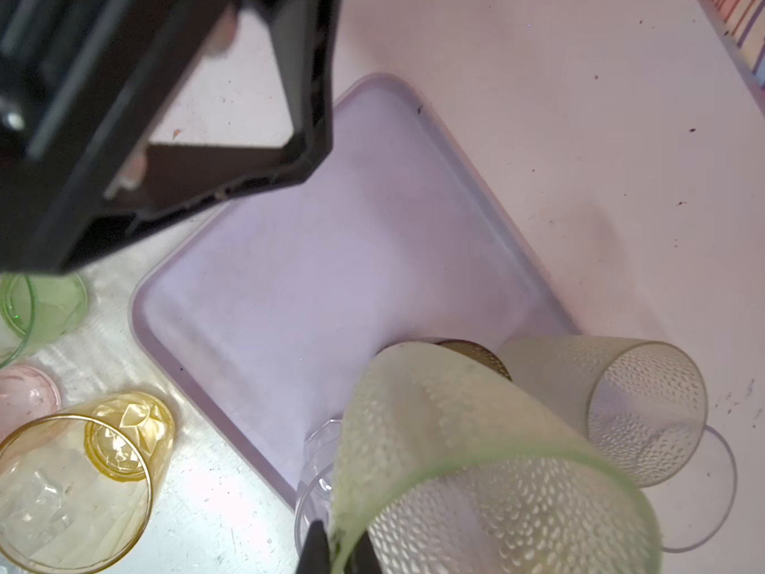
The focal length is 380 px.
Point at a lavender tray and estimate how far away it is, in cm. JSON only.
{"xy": [359, 260], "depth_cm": 29.7}
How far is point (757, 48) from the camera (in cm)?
34.7
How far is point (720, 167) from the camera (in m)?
0.344
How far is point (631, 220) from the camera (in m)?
0.334
